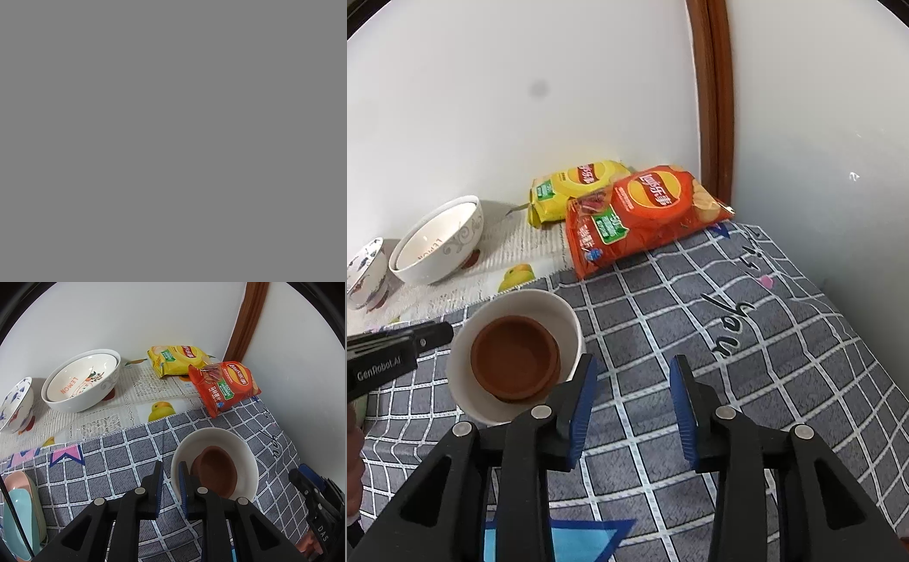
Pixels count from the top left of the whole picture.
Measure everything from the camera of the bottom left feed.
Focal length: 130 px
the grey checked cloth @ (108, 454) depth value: 0.196 m
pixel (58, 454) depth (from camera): 0.175 m
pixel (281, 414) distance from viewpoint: 0.355 m
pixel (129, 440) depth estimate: 0.213 m
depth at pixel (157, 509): 0.068 m
